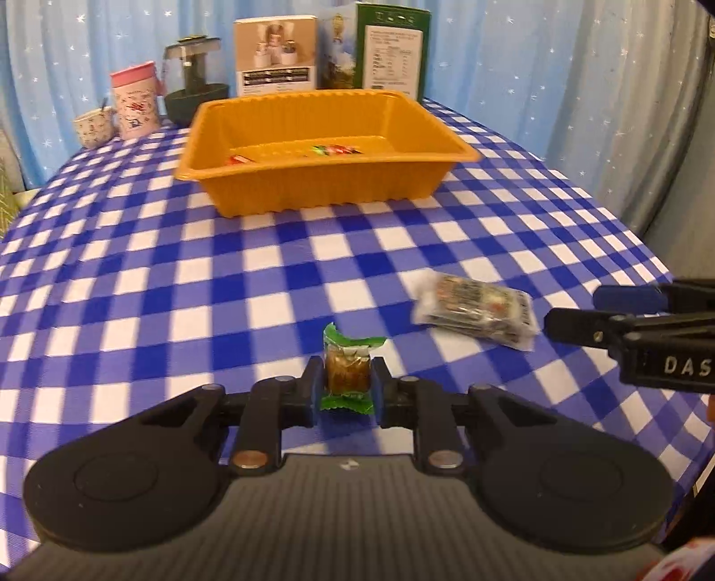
In the comparison between the spot at 465,123 and the spot at 366,271, the closer to the camera is the spot at 366,271.
The z-distance from the camera to the spot at 82,204 is 30.6 centimeters.
The spot at 247,9 has a depth from the camera of 59.3 centimeters.
